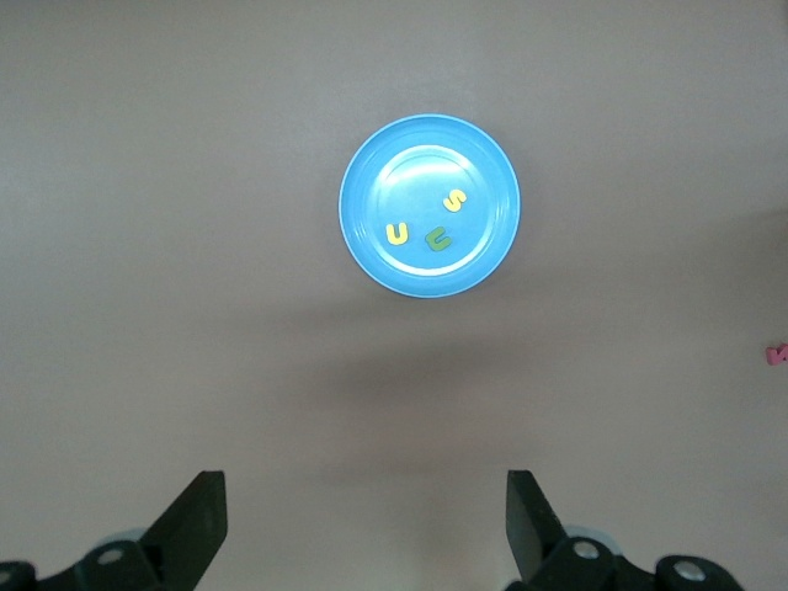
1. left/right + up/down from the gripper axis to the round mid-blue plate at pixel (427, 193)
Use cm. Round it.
Right by 4 centimeters, up by 15 centimeters.
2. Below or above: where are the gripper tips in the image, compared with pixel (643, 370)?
Below.
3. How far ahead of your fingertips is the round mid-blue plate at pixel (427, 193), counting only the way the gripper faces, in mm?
Approximately 385 millimeters.
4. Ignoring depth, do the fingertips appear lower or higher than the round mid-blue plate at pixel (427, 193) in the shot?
Lower.
